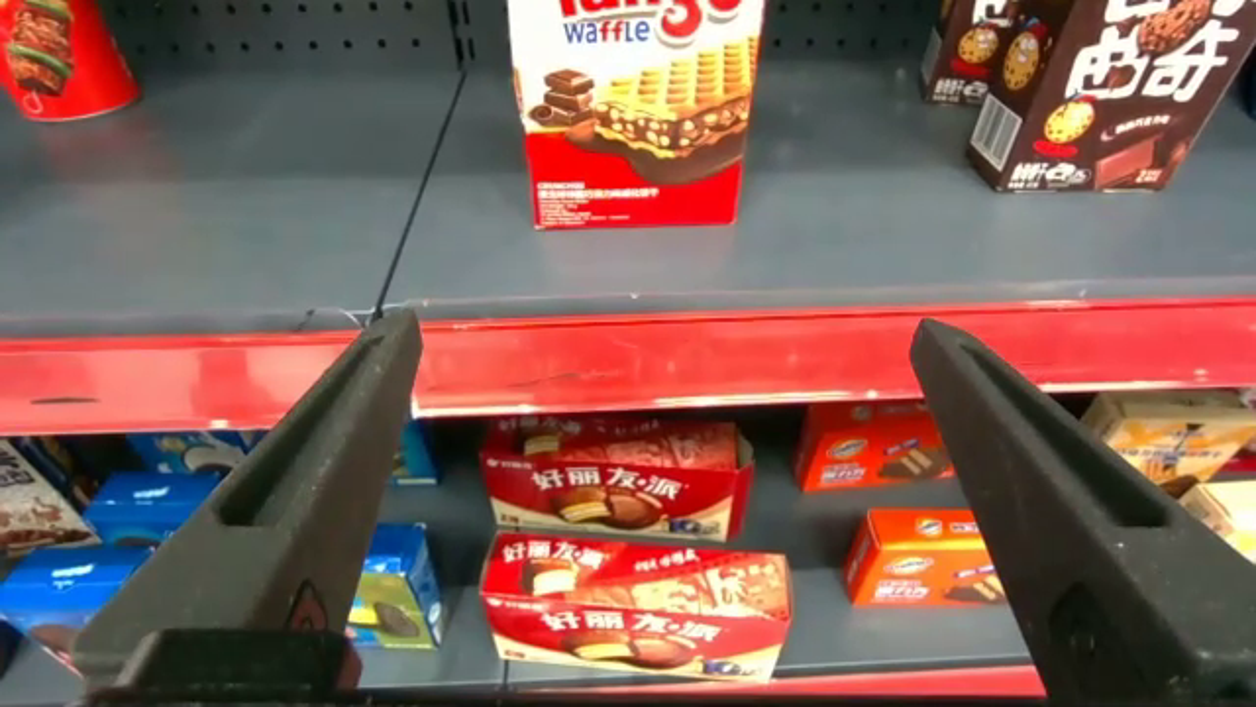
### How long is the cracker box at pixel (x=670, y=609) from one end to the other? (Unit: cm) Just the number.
24.0

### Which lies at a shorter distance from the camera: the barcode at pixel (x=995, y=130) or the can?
barcode

